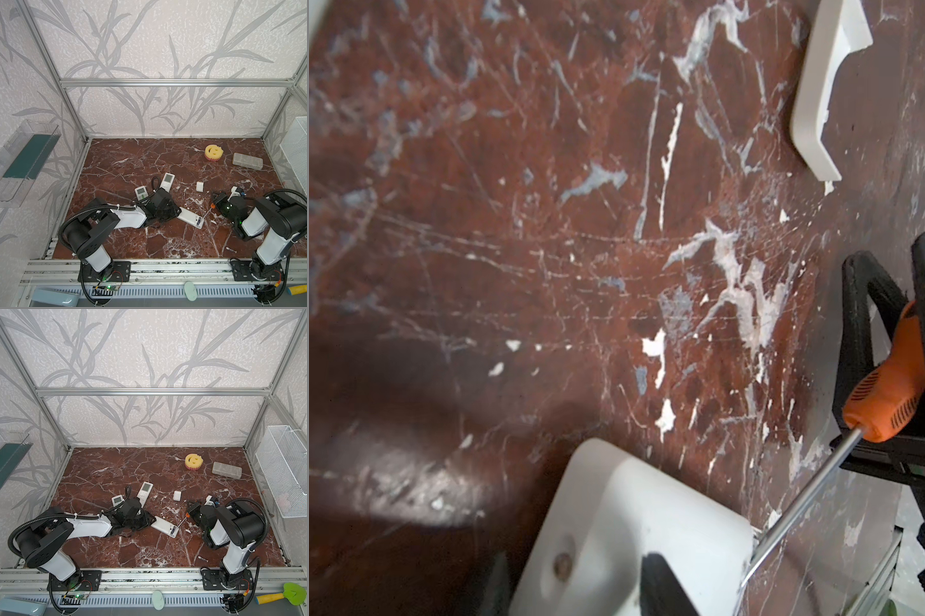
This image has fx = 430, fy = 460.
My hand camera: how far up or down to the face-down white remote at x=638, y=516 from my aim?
Up: 9 millimetres

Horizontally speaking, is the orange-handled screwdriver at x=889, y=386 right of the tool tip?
Yes

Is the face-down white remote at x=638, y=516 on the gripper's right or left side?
Right

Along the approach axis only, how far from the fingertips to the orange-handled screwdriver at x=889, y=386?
Around 104 millimetres

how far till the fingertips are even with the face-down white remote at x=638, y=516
Around 9 millimetres

